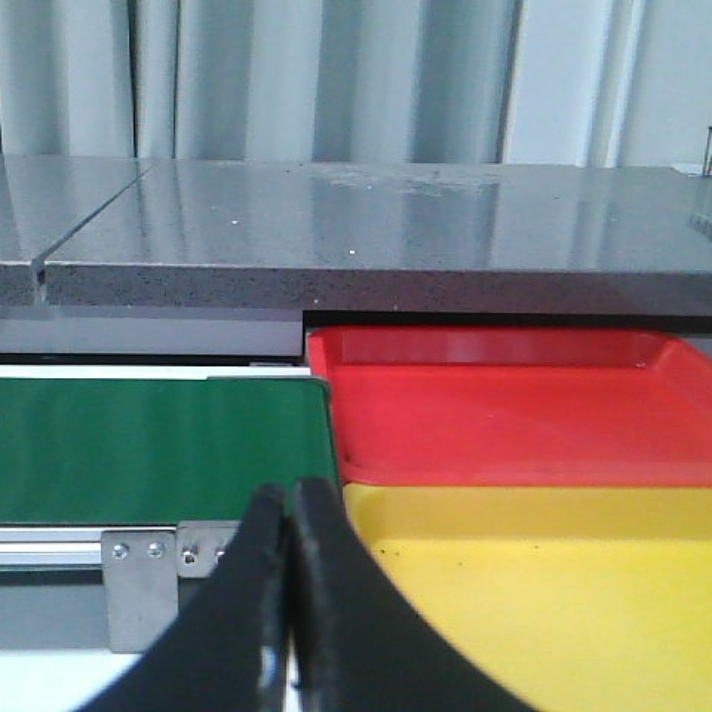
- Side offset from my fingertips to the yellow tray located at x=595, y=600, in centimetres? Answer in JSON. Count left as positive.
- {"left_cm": -15}
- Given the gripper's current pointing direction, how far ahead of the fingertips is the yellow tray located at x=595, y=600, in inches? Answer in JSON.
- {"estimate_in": 8}
